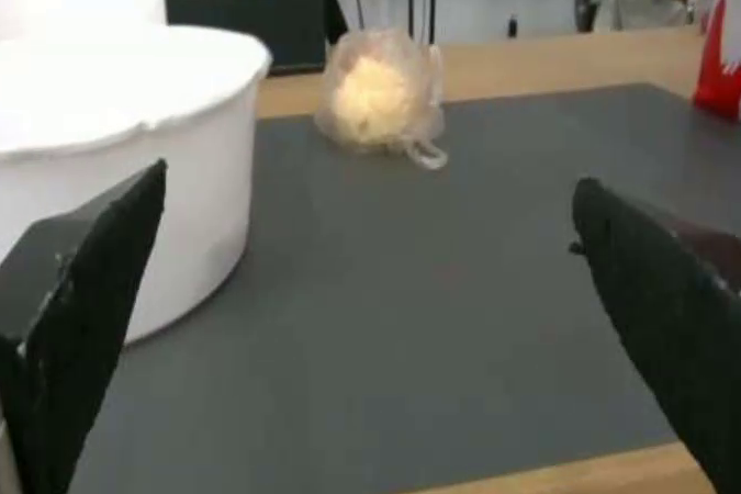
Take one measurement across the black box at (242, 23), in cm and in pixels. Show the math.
Physical size: about 19.3 cm
Opposite edges: (173, 24), (324, 22)
Size in the image = sqrt((324 - 173)^2 + (24 - 22)^2) = 151 px
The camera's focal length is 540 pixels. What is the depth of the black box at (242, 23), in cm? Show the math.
Distance = focal length * physical size / size in the image = 540 * 19.3 / 151 = 69.0 cm
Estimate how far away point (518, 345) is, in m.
0.267
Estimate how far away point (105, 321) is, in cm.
10.1
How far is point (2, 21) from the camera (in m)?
0.759
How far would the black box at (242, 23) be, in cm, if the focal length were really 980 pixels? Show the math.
Distance = focal length * physical size / size in the image = 980 * 19.3 / 151 = 125.3 cm
